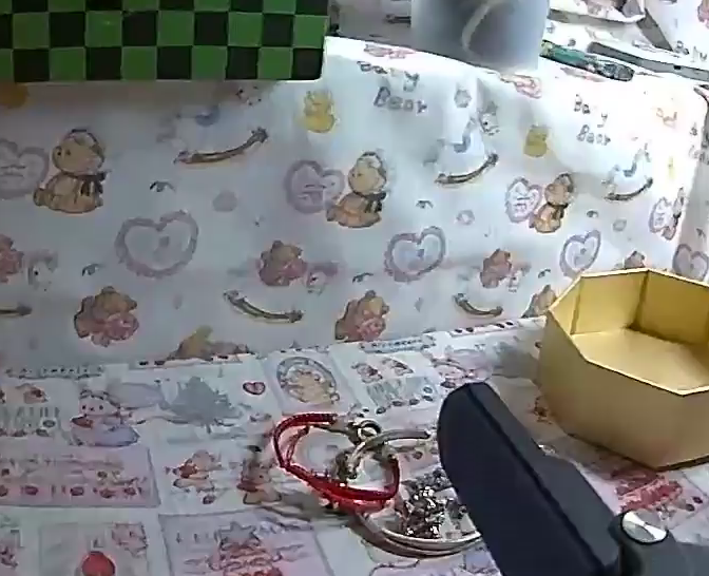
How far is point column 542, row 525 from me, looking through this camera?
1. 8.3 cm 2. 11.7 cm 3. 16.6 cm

1. 8.3 cm

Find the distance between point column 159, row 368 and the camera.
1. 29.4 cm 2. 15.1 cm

1. 29.4 cm

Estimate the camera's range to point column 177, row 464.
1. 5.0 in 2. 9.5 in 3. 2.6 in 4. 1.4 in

2. 9.5 in

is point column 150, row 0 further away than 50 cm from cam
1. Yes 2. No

2. No

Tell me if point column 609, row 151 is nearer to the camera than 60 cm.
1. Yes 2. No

1. Yes

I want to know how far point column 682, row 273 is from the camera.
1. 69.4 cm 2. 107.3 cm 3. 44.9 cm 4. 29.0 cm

3. 44.9 cm

